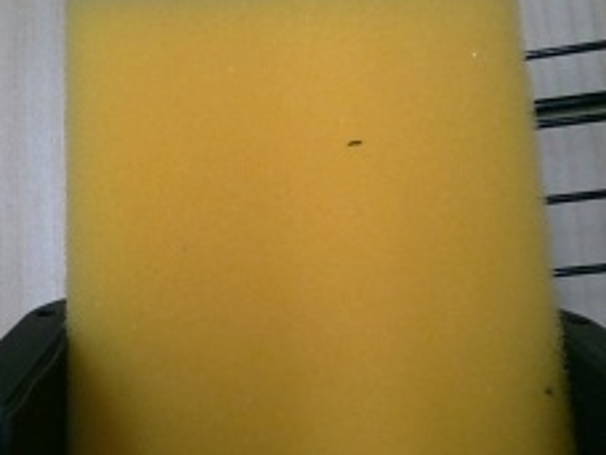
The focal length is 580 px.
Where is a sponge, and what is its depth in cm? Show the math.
Pixel: (306, 299)
Opposite edges: (69, 294), (547, 288)
Size in pixels = √((547 - 69)² + (294 - 288)²) = 478 px
Actual size ≈ 6.4 cm
Depth = focal length × actual size / size in pixels = 580 × 6.4 / 478 = 7.8 cm
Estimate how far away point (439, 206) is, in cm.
7.6
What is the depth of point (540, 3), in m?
0.173
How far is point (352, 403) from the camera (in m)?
0.074
